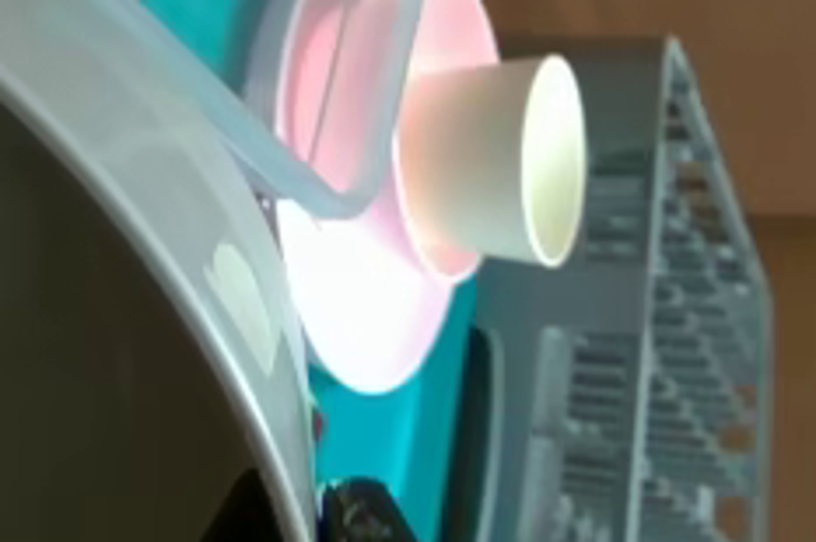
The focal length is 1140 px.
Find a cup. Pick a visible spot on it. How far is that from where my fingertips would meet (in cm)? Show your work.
Where the fingertips would meet: at (298, 524), depth ≈ 9.5 cm
Cup: at (492, 141), depth ≈ 39.0 cm
Ahead = object depth - fingertip depth = 39.0 - 9.5 = 29.5 cm
Right of the fingertips ≈ 6.3 cm
Down from the fingertips ≈ -2.7 cm
Straight-line distance = √(ahead² + right² + down²) = √(29.5² + 6.3² + (-2.7)²) = 30.3 cm
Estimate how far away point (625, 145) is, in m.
0.581
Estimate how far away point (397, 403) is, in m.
0.518
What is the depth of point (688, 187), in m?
0.752
